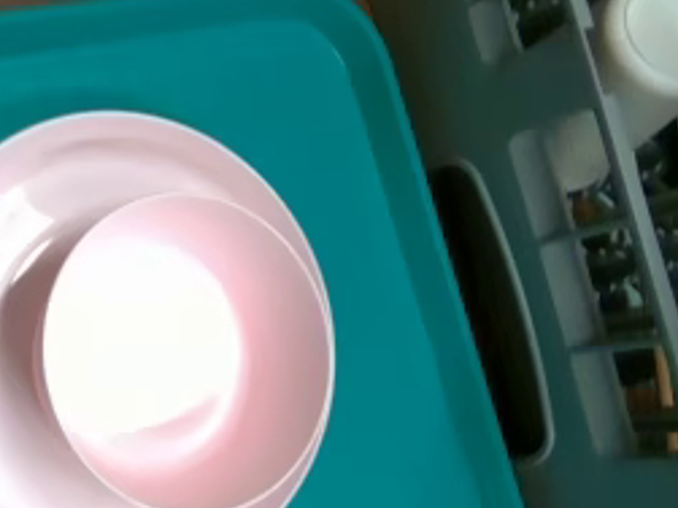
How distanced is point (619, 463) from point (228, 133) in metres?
0.233

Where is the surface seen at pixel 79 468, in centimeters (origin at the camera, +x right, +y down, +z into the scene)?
(-10.0, 8.4, 32.6)

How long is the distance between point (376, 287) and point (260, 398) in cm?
9.6

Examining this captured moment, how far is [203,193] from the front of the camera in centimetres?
37.8

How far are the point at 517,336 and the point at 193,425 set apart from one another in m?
0.174

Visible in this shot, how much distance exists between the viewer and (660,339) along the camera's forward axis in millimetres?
404

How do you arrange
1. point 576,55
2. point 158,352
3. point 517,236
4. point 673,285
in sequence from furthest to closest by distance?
point 673,285
point 517,236
point 576,55
point 158,352

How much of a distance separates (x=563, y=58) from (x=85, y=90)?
0.205 meters

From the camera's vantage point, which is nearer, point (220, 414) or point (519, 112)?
point (220, 414)

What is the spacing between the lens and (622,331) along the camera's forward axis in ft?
1.389

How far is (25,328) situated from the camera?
32.5 cm

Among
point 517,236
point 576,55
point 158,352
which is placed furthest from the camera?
point 517,236

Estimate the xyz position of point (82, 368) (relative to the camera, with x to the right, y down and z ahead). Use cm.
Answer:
(-10.2, 4.5, 33.6)

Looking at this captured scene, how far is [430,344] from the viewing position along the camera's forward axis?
45.4cm

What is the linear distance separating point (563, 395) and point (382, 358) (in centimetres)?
8.6

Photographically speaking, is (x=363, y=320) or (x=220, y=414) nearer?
(x=220, y=414)

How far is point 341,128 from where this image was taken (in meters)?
0.445

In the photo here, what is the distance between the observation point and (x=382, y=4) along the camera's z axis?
470mm

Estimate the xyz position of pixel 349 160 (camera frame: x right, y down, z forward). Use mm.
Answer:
(3, -45, 445)

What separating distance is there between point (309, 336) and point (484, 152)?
13.9cm

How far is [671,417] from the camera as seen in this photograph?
41.6 centimetres

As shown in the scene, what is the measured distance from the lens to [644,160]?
1.726ft

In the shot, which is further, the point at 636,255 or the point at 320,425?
the point at 636,255
